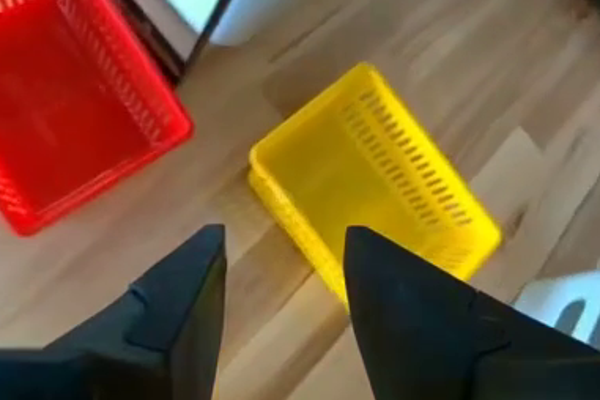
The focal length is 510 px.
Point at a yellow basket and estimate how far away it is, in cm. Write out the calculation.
Pixel: (350, 167)
Opposite edges: (306, 255), (438, 151)
Apparent size = √((438 − 306)² + (255 − 151)²) = 168 px
True size ≈ 11.4 cm
Depth = focal length × true size / apparent size = 510 × 11.4 / 168 = 34.6 cm
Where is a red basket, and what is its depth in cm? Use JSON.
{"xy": [32, 70], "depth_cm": 33.0}
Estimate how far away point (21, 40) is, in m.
0.332
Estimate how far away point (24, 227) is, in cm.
26.2
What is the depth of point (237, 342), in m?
0.331
